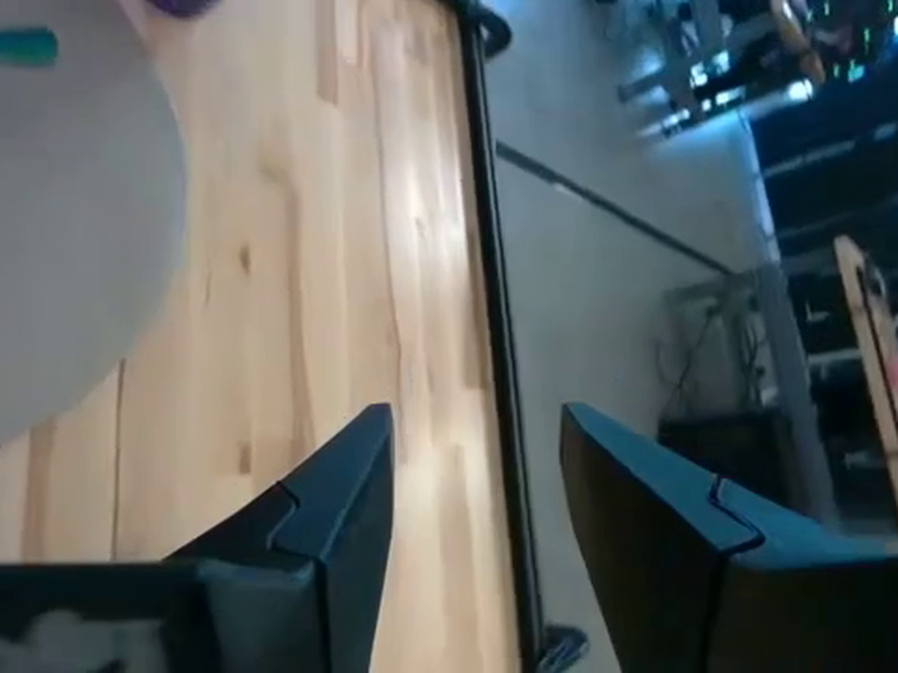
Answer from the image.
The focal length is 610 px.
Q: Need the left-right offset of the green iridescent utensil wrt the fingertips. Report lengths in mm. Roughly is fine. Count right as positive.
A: -198
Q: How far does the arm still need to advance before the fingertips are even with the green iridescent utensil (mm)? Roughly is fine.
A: 205
